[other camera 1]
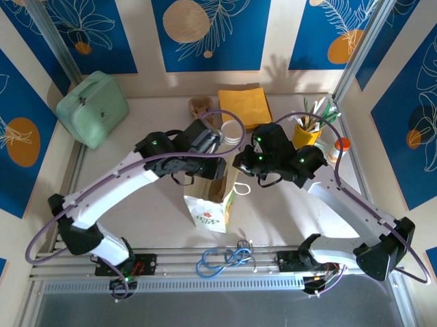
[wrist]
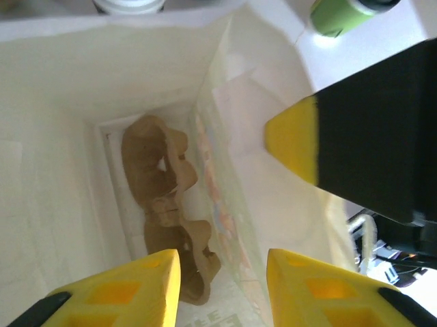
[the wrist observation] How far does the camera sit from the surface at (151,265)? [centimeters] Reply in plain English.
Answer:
Close to 7.9 centimetres.
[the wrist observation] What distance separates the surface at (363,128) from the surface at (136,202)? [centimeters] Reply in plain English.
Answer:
It comes to 28.2 centimetres.
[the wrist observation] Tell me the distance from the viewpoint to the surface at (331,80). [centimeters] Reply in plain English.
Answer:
Somewhere near 43.7 centimetres.
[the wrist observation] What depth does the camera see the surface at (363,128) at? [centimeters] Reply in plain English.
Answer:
It's about 9.3 centimetres away.
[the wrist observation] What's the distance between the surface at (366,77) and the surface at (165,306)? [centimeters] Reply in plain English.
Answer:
They're about 9.6 centimetres apart.
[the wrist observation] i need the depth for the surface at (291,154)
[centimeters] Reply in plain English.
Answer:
It's about 11.2 centimetres away.
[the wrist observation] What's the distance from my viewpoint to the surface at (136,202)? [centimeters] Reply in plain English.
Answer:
Its depth is about 32.4 centimetres.
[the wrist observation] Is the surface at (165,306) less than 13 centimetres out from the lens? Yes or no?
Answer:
Yes.
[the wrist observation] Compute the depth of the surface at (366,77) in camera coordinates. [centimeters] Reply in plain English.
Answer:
9.1 centimetres.
